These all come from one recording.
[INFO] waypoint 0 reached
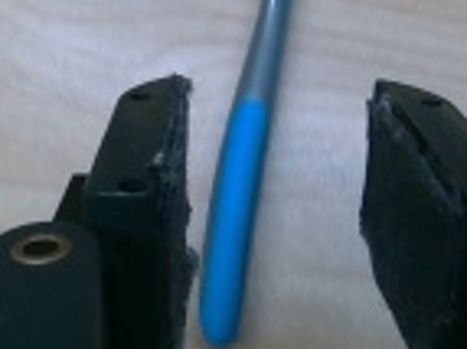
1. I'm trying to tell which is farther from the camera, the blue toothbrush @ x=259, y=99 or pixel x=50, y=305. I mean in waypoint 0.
blue toothbrush @ x=259, y=99
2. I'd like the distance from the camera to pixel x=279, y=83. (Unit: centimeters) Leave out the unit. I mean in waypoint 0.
16.2
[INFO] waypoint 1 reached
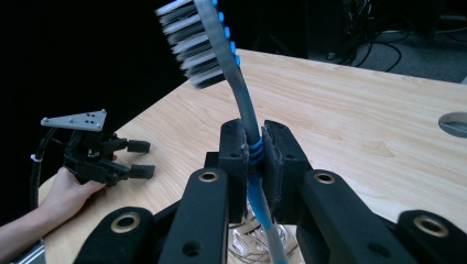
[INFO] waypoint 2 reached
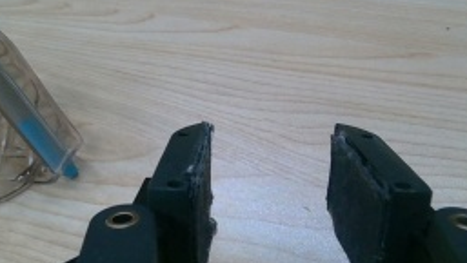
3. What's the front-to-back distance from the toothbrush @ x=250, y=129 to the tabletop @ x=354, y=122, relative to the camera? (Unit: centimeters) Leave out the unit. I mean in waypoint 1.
27.0
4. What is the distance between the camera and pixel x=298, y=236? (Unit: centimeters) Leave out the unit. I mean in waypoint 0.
15.0
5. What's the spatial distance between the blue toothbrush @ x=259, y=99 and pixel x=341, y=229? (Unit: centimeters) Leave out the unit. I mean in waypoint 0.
3.2
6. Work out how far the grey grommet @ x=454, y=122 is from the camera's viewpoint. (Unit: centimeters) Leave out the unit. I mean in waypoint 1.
32.6
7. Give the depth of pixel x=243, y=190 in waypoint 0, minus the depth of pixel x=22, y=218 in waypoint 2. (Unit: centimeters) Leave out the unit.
-4.8
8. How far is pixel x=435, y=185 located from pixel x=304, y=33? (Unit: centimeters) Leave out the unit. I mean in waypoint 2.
11.8
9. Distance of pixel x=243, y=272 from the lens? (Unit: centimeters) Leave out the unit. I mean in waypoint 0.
14.1
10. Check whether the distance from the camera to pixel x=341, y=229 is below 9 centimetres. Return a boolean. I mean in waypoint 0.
False
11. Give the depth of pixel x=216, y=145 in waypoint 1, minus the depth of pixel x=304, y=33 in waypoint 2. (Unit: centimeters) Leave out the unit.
18.7
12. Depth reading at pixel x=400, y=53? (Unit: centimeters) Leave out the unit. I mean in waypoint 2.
21.0
